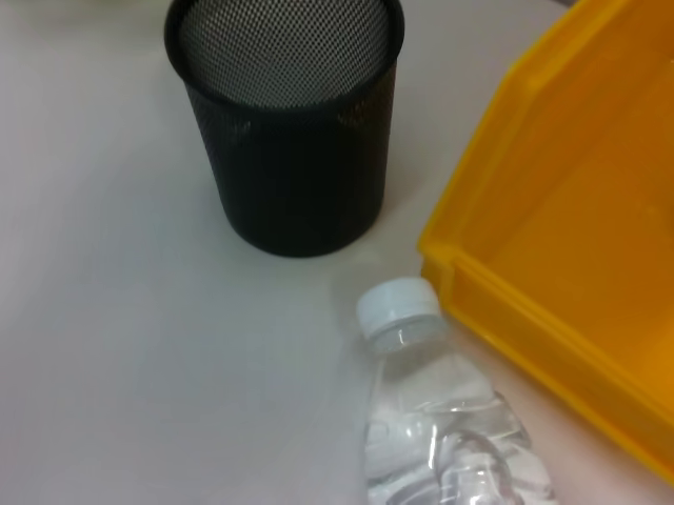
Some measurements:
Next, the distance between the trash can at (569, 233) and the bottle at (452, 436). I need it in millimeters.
approx 117 millimeters
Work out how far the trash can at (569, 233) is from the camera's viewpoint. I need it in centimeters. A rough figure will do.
Somewhere near 30 centimeters.
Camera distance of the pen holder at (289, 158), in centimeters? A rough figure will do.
It's roughly 23 centimeters from the lens.
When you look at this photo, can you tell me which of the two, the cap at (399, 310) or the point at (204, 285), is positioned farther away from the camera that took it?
That's the point at (204, 285).
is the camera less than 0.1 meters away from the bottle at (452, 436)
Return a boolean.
false
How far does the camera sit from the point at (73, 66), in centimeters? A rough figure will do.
About 35 centimeters.
